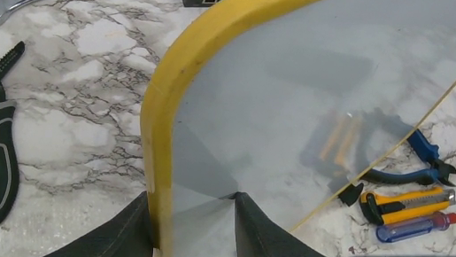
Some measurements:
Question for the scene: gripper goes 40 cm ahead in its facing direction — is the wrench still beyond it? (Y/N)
N.

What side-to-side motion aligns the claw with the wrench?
18.8 cm left.

